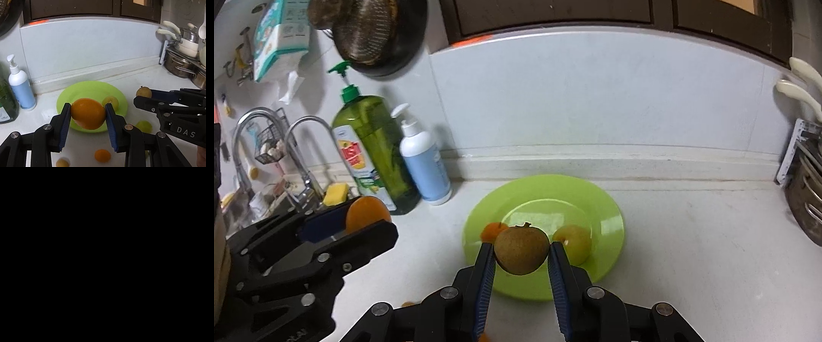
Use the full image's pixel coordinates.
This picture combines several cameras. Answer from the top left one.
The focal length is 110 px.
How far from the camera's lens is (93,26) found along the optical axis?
0.356 m

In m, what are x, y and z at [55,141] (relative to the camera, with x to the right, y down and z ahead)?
(-0.030, 0.039, 0.063)

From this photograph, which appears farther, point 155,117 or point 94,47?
point 94,47

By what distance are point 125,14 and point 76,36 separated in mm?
282

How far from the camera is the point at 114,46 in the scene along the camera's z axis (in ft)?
1.466

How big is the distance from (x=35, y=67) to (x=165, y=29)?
2.268 ft

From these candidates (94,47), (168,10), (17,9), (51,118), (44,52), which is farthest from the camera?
(168,10)

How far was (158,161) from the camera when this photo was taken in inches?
2.01

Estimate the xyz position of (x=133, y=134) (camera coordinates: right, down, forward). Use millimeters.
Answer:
(22, 35, 71)

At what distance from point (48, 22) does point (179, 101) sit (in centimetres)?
37.7

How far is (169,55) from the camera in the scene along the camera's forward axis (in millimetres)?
574

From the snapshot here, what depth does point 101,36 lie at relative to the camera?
0.393 m

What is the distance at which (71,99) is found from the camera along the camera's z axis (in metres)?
0.361

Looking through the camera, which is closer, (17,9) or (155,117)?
(17,9)

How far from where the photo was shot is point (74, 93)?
0.382 m

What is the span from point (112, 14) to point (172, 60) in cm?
41.8

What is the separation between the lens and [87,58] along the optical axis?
0.417 meters
